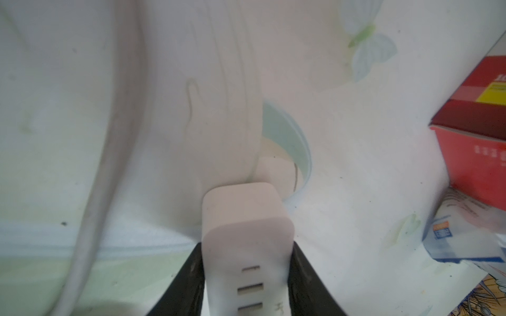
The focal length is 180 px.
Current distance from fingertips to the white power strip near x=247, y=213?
Approx. 35 mm.
